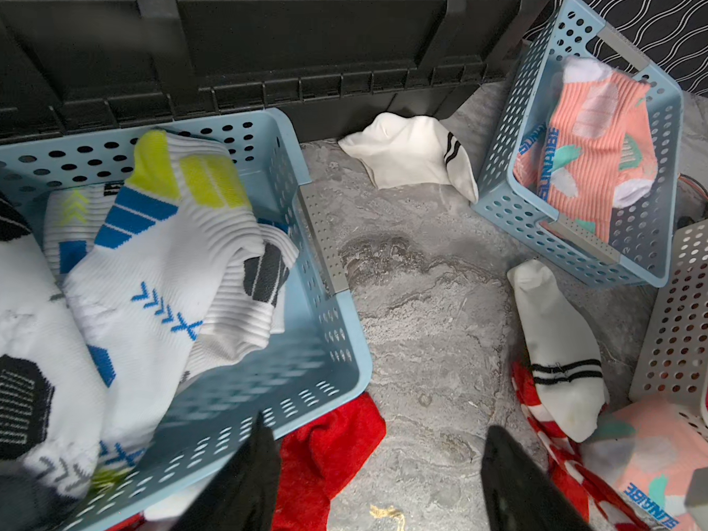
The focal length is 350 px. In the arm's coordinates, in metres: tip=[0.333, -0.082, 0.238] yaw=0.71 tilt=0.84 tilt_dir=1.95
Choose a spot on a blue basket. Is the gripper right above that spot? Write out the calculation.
Blue basket: at (513, 206)
Where the gripper would land: (300, 401)
Offset right in the picture ≈ 0.206 m
Offset up in the picture ≈ 0.169 m
Picture right, in the arm's axes = (cos(yaw), sin(yaw)) = (cos(0.71), sin(0.71)) = (0.758, 0.652)
Picture up, in the arm's axes = (-sin(yaw), cos(yaw)) = (-0.652, 0.758)
Move = offset right · picture right + offset up · picture up = 0.206 · (0.758, 0.652) + 0.169 · (-0.652, 0.758) = (0.046, 0.262) m
Target = tip + move = (0.333, -0.082) + (0.046, 0.262) = (0.379, 0.180) m
Length of the move = √(0.046² + 0.262²) = 0.266 m
Lined up (within 0.02 m)? 0.266 ≥ 0.02, so no
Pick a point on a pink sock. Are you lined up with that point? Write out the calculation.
Pink sock: at (594, 153)
Where the gripper would land: (300, 401)
Offset right in the picture ≈ 0.318 m
Offset up in the picture ≈ 0.243 m
Picture right, in the arm's axes = (cos(yaw), sin(yaw)) = (cos(0.71), sin(0.71)) = (0.758, 0.652)
Picture up, in the arm's axes = (-sin(yaw), cos(yaw)) = (-0.652, 0.758)
Move = offset right · picture right + offset up · picture up = 0.318 · (0.758, 0.652) + 0.243 · (-0.652, 0.758) = (0.083, 0.392) m
Target = tip + move = (0.333, -0.082) + (0.083, 0.392) = (0.416, 0.310) m
Length of the move = √(0.083² + 0.392²) = 0.401 m
Lined up (within 0.02 m)? 0.401 ≥ 0.02, so no
